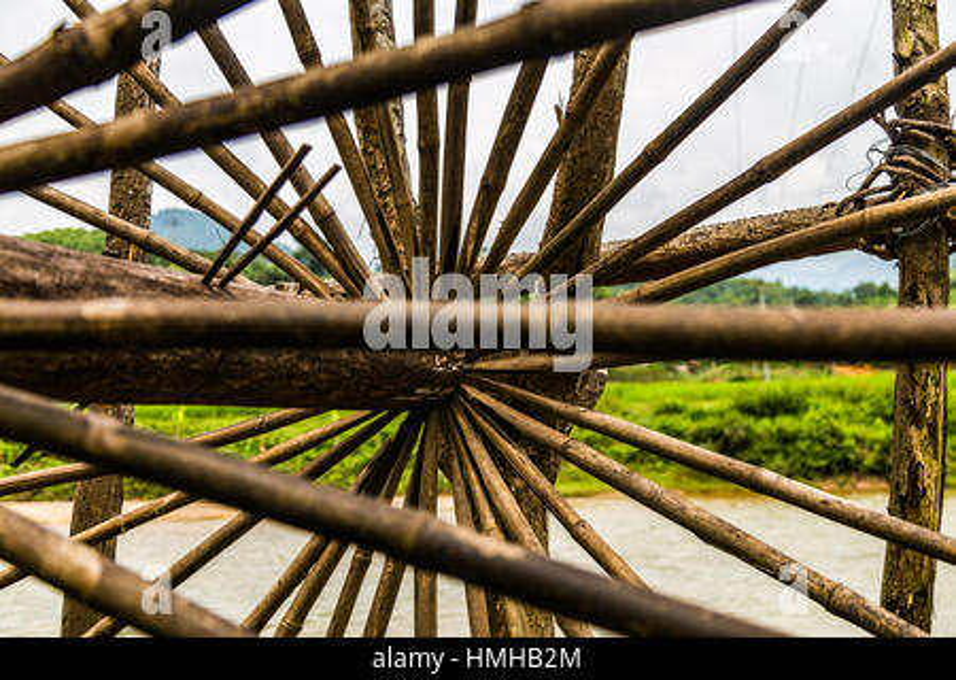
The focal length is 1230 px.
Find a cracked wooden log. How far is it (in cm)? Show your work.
Location: (704, 243)
Endpoints: (500, 273), (835, 213)
Size in the image = √((835 − 500)² + (273 − 213)²) = 340 px
Actual size ≈ 120.0 cm
Depth = focal length × actual size ÷ size in the image = 1230 × 120.0 ÷ 340 = 434.1 cm
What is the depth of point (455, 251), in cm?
344.2
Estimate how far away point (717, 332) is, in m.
2.05
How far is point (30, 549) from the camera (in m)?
2.11
